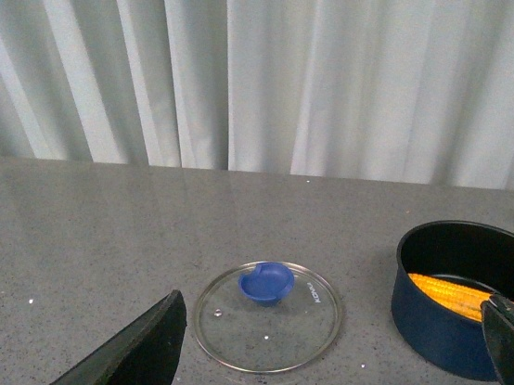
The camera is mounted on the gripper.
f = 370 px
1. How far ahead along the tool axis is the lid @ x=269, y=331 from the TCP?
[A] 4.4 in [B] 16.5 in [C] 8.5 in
[C] 8.5 in
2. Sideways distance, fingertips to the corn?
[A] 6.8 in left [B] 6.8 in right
[B] 6.8 in right
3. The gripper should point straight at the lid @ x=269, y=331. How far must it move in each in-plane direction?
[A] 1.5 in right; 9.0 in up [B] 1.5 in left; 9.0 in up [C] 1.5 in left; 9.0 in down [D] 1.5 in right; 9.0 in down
[C] 1.5 in left; 9.0 in down
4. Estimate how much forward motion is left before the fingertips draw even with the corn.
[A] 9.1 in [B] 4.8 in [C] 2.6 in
[A] 9.1 in
